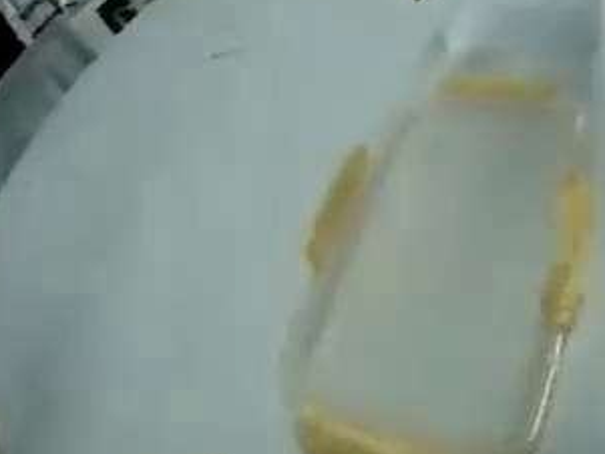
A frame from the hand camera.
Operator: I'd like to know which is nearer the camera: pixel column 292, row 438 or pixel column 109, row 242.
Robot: Pixel column 292, row 438
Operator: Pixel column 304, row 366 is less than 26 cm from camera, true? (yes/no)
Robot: Yes
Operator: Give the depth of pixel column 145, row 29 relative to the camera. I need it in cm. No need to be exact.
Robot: ~70 cm
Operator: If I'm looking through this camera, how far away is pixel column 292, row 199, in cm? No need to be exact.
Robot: ~24 cm
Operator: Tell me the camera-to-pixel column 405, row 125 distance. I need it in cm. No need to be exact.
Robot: ~23 cm
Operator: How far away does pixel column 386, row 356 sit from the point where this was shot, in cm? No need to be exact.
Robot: ~16 cm
